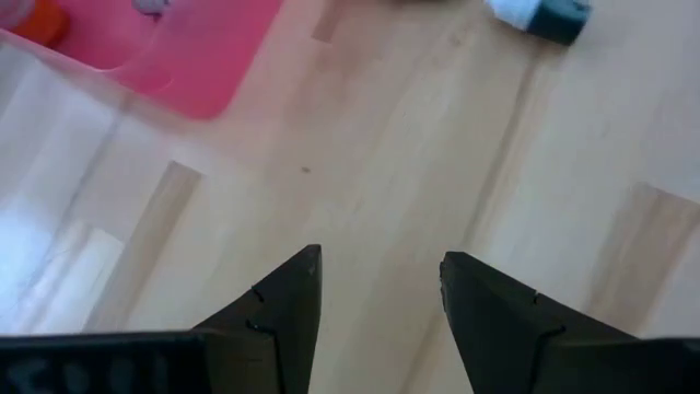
Distance and direction, both horizontal and vertical, from the gripper's aim to the large orange bottle in cm?
left 20.5, then up 8.7
Report the distance the large orange bottle lies ahead of the fingertips along the gripper's heading. In cm, please. Leave out the unit.
14.2
